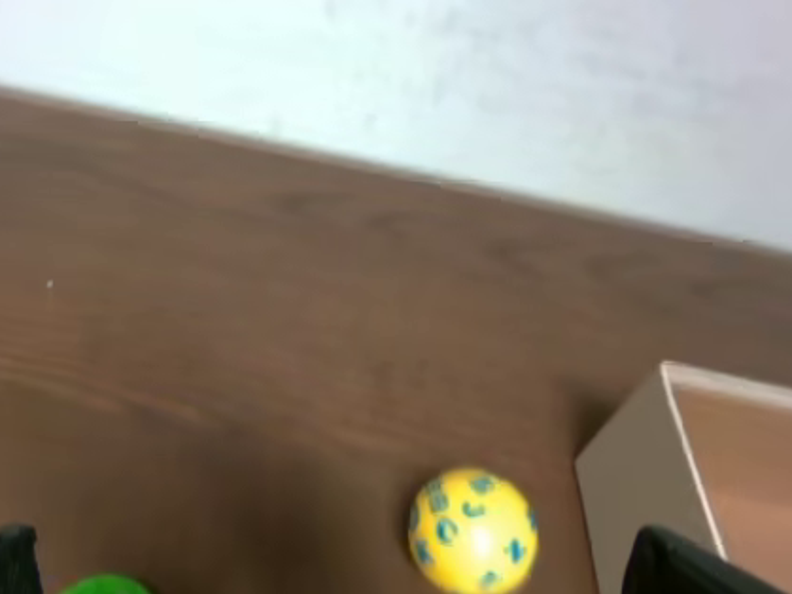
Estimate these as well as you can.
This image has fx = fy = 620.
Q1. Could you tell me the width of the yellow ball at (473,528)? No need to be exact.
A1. To fit around the yellow ball at (473,528), the fingers should spread 6 centimetres.

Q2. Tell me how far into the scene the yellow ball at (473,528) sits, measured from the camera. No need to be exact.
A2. The yellow ball at (473,528) is at a depth of 29 centimetres.

